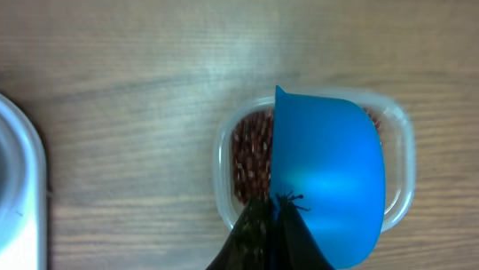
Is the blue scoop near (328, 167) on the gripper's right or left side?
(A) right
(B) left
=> (A) right
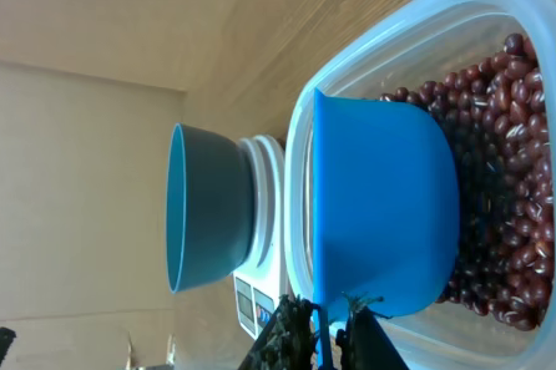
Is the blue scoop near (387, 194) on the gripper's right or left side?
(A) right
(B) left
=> (A) right
